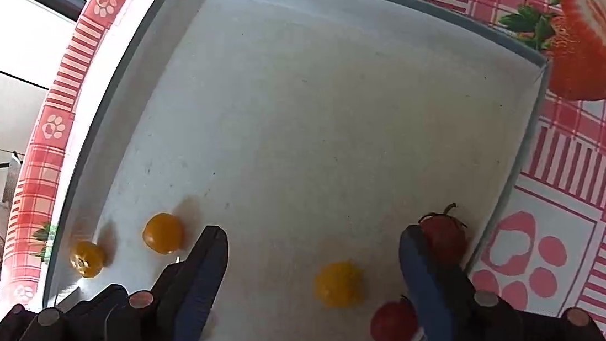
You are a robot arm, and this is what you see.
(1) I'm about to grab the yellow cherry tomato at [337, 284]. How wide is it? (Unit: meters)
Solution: The yellow cherry tomato at [337, 284] is approximately 0.021 m in width.
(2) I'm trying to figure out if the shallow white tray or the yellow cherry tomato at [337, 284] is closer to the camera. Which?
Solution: In this photo, of the shallow white tray and the yellow cherry tomato at [337, 284], the one closer to the camera is the yellow cherry tomato.
